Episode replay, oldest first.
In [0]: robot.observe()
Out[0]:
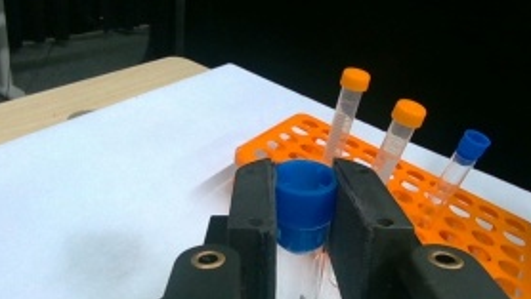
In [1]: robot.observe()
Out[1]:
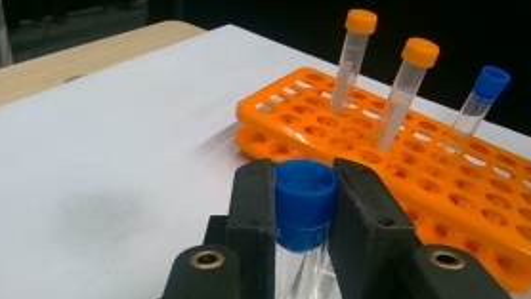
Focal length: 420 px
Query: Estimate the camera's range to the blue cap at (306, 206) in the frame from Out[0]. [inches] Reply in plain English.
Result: Its depth is about 4 in.
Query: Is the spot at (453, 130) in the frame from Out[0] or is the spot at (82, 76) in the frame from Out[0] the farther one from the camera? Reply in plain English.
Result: The spot at (82, 76) in the frame from Out[0] sits farther back.
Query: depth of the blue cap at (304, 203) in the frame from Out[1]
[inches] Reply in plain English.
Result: 4 in.
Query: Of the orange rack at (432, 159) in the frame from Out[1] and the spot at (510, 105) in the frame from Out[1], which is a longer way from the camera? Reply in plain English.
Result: The spot at (510, 105) in the frame from Out[1] is farther.
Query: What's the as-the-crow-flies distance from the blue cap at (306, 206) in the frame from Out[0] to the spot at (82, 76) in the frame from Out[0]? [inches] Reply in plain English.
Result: Close to 81 in.
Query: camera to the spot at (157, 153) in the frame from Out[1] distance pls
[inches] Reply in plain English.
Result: Depth: 13 in.
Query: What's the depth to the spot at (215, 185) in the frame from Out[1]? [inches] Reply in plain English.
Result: 12 in from the camera.
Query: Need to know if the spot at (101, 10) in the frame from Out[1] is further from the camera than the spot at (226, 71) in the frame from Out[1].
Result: Yes.
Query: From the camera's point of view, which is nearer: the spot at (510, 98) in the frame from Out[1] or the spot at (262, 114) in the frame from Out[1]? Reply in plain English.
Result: The spot at (262, 114) in the frame from Out[1] is the nearer one.
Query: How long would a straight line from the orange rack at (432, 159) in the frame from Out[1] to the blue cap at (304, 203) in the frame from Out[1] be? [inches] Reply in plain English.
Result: 10 in
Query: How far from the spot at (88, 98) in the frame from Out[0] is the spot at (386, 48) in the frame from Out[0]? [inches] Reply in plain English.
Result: About 35 in apart.
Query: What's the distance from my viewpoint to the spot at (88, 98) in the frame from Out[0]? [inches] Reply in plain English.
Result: Around 20 in.
